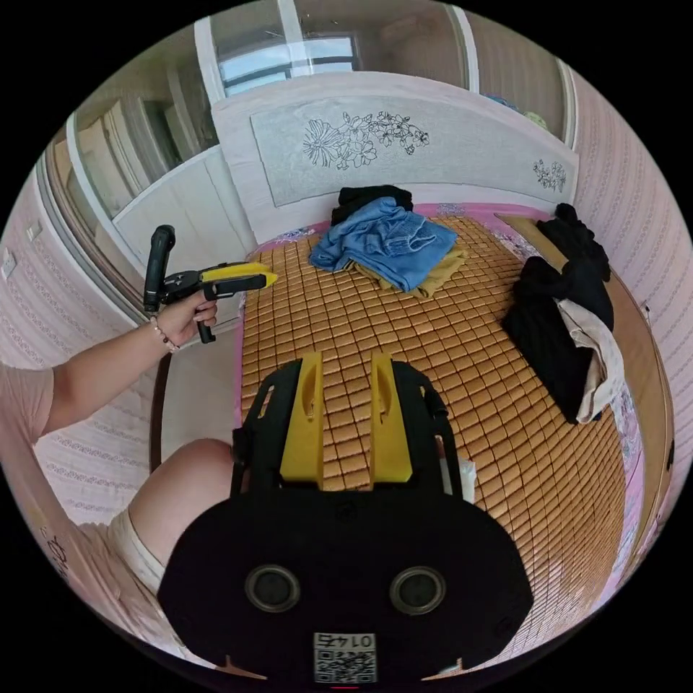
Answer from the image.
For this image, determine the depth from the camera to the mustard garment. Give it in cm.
39.7
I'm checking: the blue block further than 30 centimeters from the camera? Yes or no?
No blue block in this image.
